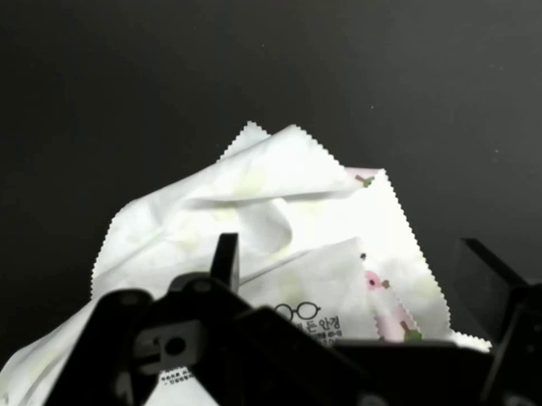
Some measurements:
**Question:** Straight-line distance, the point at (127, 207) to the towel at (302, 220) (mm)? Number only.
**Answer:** 90

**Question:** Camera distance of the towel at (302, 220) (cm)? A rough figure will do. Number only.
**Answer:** 21

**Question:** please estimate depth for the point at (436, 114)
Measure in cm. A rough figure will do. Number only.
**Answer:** 22

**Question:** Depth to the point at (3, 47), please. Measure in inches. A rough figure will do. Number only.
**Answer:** 9

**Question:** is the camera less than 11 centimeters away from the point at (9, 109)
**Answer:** No.

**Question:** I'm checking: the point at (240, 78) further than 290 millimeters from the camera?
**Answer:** No.

